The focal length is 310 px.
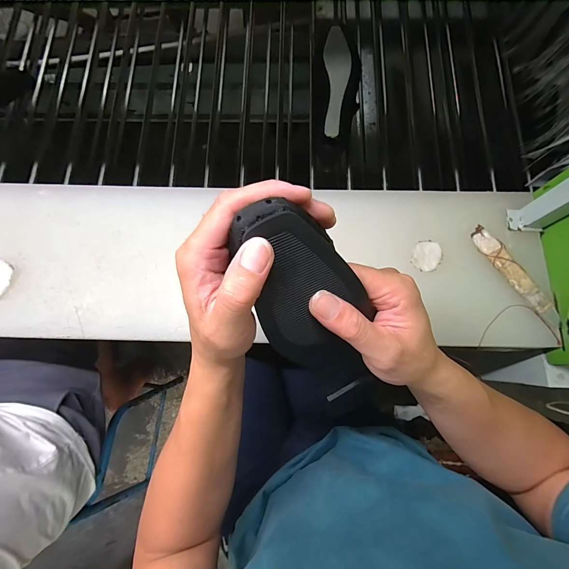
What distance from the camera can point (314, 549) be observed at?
0.27 metres

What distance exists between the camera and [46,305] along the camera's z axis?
17.55 inches

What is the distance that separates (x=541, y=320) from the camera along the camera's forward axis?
0.42 metres

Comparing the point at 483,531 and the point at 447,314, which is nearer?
the point at 483,531

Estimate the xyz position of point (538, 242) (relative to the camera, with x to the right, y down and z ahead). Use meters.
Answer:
(0.376, -0.063, 0.455)

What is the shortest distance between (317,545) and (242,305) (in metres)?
0.25

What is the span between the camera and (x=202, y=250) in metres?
0.20

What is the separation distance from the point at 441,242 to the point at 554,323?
182mm

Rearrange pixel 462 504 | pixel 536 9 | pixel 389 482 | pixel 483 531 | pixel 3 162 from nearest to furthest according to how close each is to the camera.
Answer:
pixel 483 531 < pixel 462 504 < pixel 389 482 < pixel 536 9 < pixel 3 162

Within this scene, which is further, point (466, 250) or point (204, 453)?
point (466, 250)

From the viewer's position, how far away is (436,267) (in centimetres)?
45.1

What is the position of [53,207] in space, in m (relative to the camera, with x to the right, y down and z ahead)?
(-0.369, -0.123, 0.492)

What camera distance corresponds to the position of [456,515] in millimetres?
247

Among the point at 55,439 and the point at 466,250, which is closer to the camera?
the point at 466,250

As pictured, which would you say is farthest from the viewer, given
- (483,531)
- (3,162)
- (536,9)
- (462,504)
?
(3,162)

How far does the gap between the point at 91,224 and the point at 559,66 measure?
72.6cm

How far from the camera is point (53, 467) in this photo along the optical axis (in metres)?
0.48

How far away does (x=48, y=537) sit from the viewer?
0.48 metres

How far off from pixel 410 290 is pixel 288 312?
0.09 meters

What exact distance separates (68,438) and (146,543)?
13.24 inches

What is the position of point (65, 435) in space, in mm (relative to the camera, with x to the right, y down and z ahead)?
(-377, 261, 530)

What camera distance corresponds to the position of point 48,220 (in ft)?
1.58

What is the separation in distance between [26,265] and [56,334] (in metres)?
0.12
